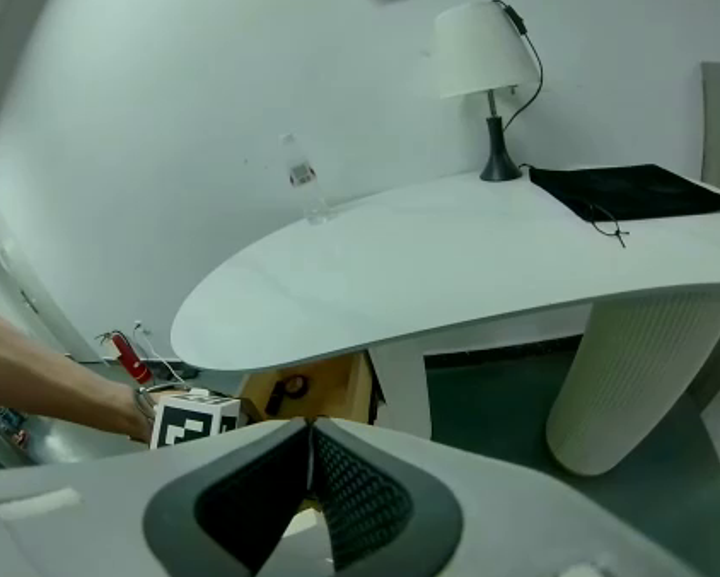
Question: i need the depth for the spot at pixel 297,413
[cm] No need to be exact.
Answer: Roughly 47 cm

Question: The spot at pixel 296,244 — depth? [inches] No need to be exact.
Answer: Roughly 22 in

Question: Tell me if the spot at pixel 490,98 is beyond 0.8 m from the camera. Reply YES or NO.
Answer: NO

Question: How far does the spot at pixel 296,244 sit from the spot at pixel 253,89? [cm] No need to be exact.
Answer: Roughly 47 cm

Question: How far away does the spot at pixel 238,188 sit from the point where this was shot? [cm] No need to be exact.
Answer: Roughly 74 cm

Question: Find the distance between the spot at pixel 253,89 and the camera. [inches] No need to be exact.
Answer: Roughly 22 in

